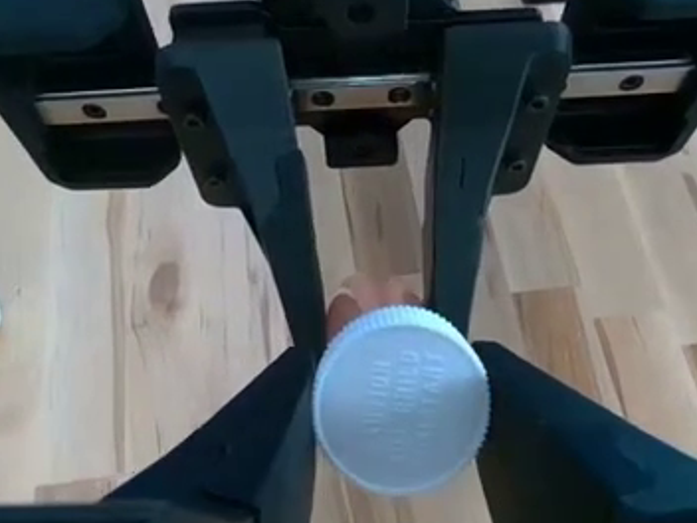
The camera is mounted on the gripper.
[INFO] lens-to-spot at (434, 203) distance: 5.7 inches
[INFO] excess range of the spot at (381, 504) relative to the spot at (452, 102): 6.8 inches
[INFO] the spot at (434, 203) / the spot at (381, 504) distance: 8.8 inches
[INFO] nearest pick (the spot at (103, 454), the spot at (345, 411)): the spot at (345, 411)
[INFO] depth at the spot at (141, 308): 14.1 inches
[INFO] depth at the spot at (452, 113): 5.8 inches
